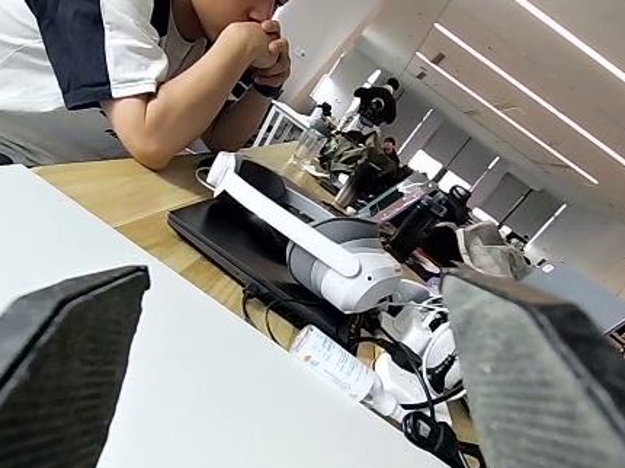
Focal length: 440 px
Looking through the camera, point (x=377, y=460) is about 369 millimeters away.
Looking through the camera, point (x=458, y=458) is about 444 millimeters away.
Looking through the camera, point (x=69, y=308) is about 65 millimeters away.
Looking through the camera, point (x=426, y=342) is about 563 millimeters away.
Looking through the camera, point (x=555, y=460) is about 60 millimeters away.
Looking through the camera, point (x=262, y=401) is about 342 millimeters away.
